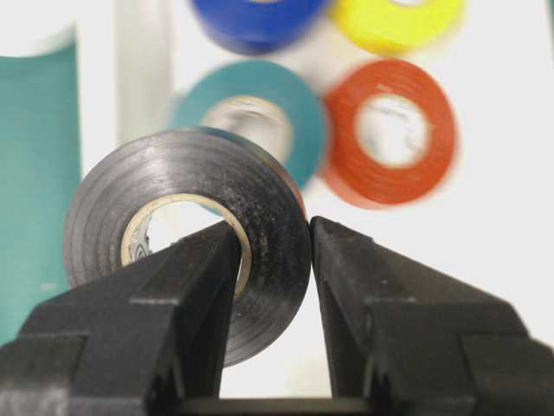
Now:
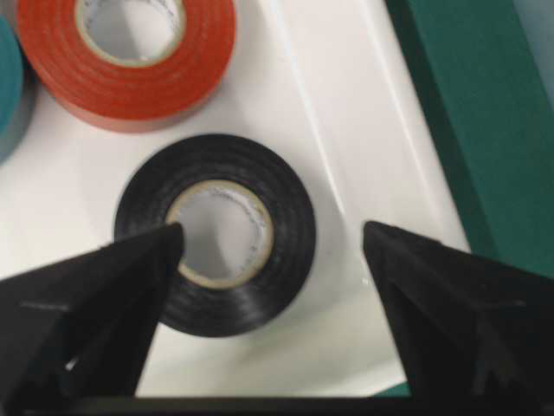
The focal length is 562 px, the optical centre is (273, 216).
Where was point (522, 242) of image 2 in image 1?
out of view
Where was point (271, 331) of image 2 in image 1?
hidden
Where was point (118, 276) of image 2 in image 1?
on the gripper
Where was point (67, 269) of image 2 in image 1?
on the gripper
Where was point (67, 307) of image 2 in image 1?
on the gripper
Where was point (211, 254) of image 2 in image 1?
hidden
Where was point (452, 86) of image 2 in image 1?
out of view
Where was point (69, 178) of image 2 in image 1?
hidden
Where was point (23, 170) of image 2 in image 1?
hidden
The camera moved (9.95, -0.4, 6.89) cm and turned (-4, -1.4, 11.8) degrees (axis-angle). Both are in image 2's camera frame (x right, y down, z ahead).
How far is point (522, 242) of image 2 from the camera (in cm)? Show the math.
Match in image 1: out of view, so can't triangulate
Depth by eye ≈ 23.3 cm
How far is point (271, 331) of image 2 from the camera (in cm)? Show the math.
Match in image 1: hidden, so can't triangulate
Depth by eye ≈ 20.9 cm
